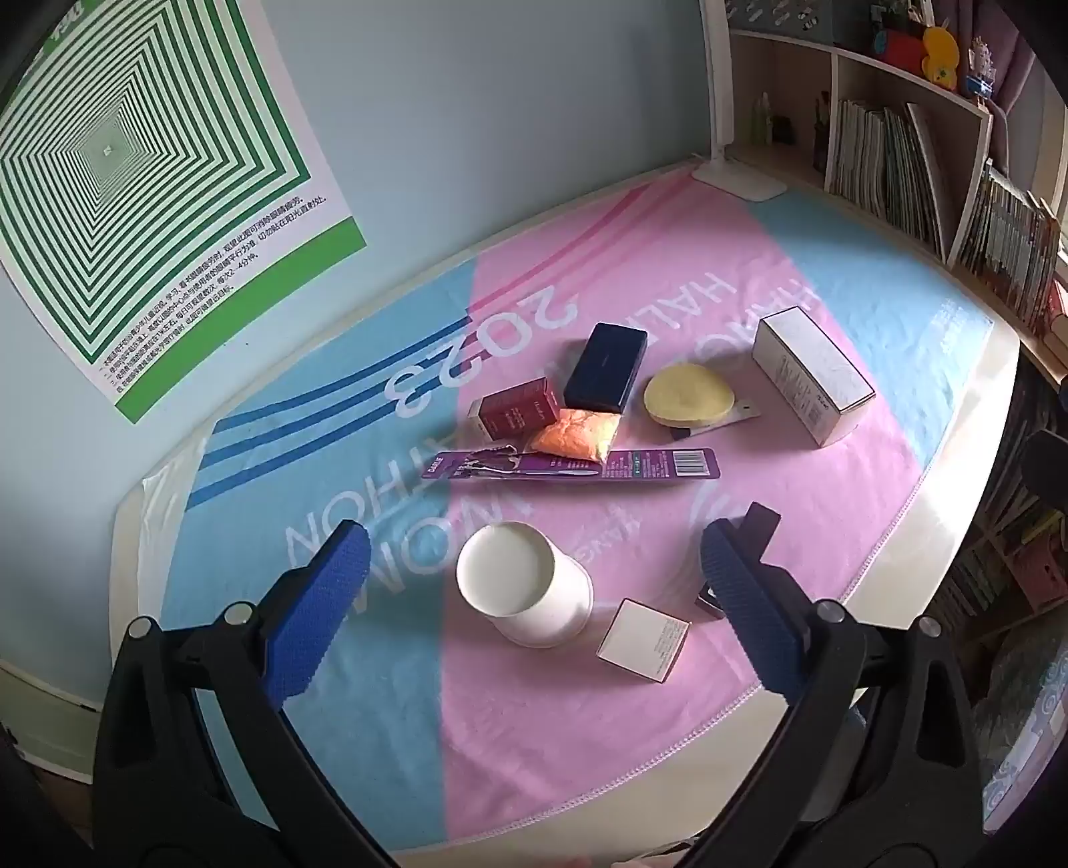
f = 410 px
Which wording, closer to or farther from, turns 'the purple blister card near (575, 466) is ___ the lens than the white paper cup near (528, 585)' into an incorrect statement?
closer to

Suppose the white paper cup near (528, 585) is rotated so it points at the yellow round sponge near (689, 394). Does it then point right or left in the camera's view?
right

